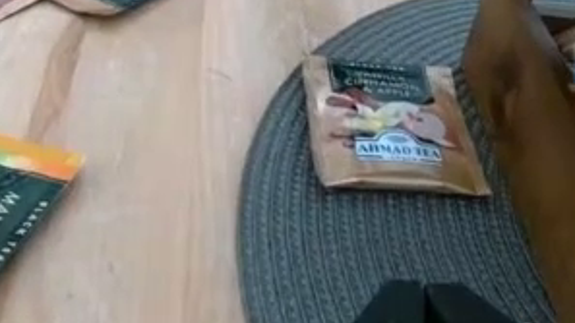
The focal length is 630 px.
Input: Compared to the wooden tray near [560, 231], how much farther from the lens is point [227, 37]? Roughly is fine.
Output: Roughly 9 cm
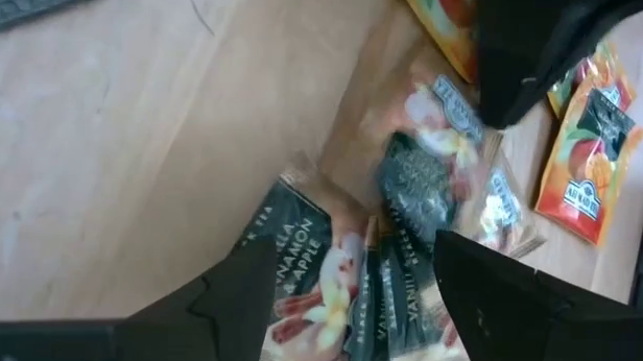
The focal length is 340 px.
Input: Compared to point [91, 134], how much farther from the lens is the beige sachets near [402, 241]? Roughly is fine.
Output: Roughly 3 cm
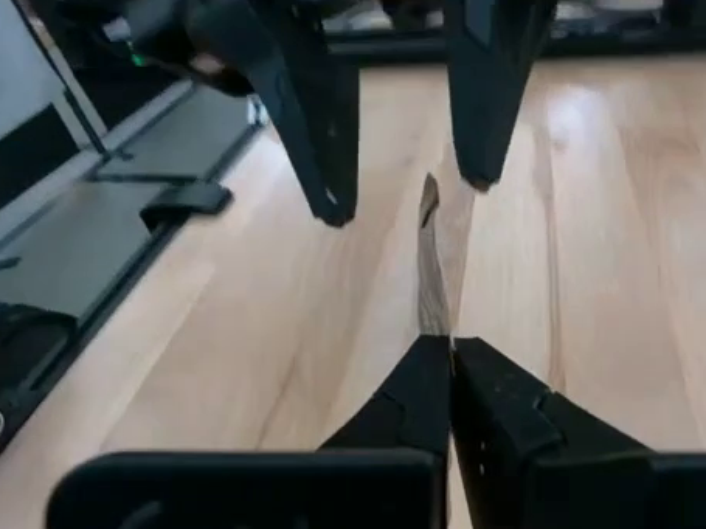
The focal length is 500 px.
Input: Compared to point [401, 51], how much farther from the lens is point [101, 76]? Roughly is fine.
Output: Roughly 12 cm
